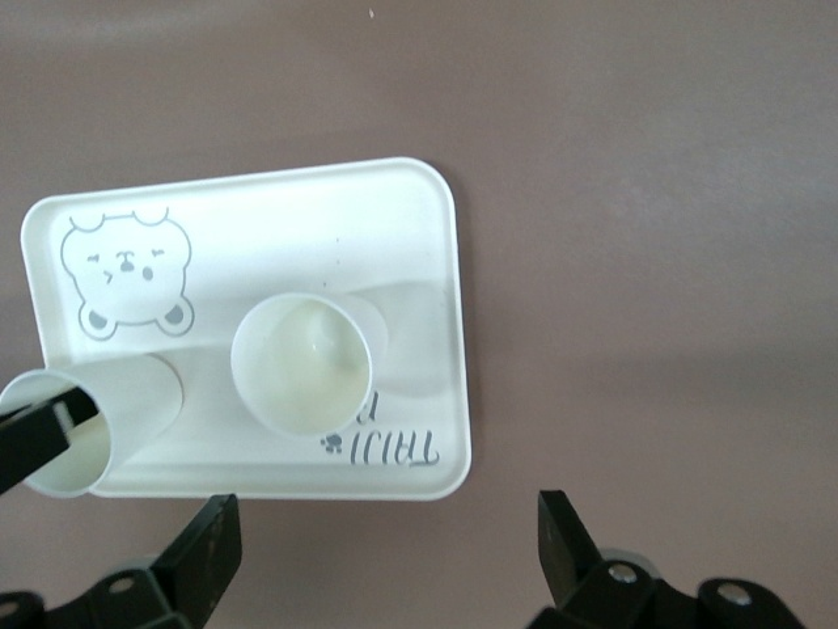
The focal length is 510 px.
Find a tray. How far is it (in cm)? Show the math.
Position in the image: (362, 228)
Opposite edges: (232, 177), (268, 496)
Apparent size = √((268 - 232)² + (496 - 177)²) = 321 px
Physical size ≈ 22.1 cm
Depth = focal length × physical size / apparent size = 510 × 22.1 / 321 = 35.1 cm
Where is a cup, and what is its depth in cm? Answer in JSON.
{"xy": [307, 354], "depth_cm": 34.2}
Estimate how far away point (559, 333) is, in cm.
31.6
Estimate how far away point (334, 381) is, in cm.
33.9
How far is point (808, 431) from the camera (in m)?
0.301
